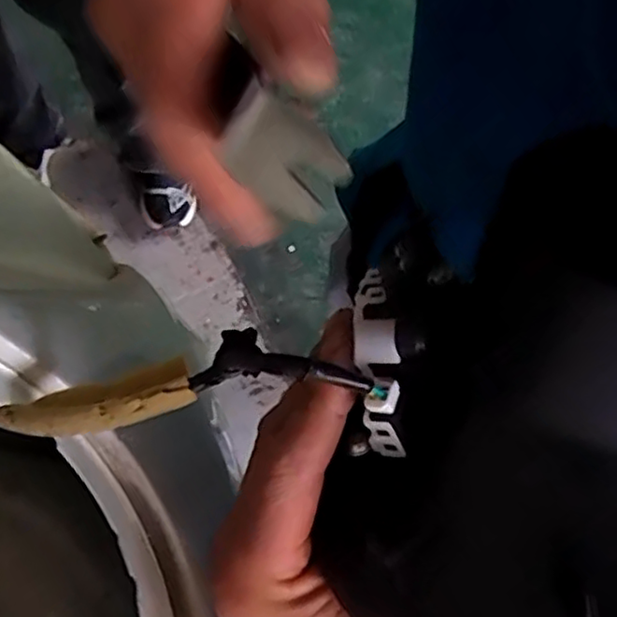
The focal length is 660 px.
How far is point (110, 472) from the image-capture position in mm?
260

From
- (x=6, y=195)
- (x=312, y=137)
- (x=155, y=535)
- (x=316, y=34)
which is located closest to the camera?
(x=312, y=137)

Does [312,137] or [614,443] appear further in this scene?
[614,443]

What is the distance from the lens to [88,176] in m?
1.43

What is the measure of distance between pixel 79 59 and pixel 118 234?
0.40 meters

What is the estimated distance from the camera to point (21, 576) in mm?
274

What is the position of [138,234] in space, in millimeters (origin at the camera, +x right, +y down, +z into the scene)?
(-348, -152, 1343)

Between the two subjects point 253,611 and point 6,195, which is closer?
point 253,611

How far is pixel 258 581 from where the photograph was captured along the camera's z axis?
0.687 feet

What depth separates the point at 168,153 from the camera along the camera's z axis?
0.18 m

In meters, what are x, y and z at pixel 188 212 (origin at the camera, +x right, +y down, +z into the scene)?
(-0.242, -0.193, 1.319)

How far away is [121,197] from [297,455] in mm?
1264

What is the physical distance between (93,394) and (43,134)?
126.9cm

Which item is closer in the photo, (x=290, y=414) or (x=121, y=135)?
(x=290, y=414)

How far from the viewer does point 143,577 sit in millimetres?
243

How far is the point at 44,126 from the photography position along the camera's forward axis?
1.35 m

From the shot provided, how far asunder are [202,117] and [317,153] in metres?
0.05

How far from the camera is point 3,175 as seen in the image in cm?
45.9

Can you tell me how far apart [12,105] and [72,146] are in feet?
0.79

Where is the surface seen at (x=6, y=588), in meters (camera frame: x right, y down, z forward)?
(-0.123, 0.114, 0.270)

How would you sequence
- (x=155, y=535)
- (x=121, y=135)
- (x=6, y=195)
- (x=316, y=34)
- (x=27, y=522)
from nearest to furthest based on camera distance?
(x=316, y=34) → (x=155, y=535) → (x=27, y=522) → (x=6, y=195) → (x=121, y=135)

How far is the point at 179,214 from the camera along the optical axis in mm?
1322

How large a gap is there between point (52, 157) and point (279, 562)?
140.4 centimetres
